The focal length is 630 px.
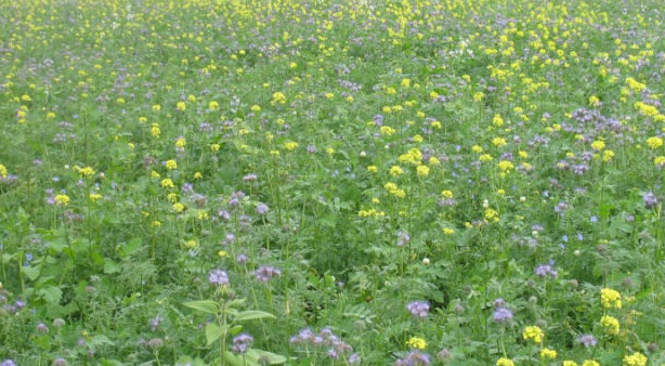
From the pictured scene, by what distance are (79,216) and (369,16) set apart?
26.6 feet

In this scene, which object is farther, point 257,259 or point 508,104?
point 508,104

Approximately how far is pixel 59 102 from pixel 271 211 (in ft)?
14.0

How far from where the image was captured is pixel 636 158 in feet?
15.3

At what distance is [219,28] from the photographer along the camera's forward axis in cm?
1099

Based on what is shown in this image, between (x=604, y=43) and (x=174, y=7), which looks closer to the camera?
(x=604, y=43)

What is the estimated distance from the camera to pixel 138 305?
10.4 feet

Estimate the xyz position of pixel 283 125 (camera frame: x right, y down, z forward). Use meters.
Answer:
(-0.44, -0.52, 5.64)

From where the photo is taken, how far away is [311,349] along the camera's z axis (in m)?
2.83

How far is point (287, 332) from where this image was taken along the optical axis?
3010mm

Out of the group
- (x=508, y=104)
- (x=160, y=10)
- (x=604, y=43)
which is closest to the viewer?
(x=508, y=104)

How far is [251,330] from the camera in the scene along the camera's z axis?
3.06 metres

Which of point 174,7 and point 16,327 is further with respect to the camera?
point 174,7

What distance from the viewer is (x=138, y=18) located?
1236cm

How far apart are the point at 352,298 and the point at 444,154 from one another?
187 cm

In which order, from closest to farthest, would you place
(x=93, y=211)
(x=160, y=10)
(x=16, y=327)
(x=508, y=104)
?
(x=16, y=327)
(x=93, y=211)
(x=508, y=104)
(x=160, y=10)

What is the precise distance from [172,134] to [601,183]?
11.9 ft

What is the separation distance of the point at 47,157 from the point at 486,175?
3645 mm

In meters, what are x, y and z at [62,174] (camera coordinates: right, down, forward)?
(-2.19, -0.07, 5.10)

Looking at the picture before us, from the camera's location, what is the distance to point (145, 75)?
807 centimetres

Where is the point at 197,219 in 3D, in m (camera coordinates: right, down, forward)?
(-0.87, 0.23, 4.08)

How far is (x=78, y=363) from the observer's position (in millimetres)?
2736

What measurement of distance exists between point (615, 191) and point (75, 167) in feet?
12.7
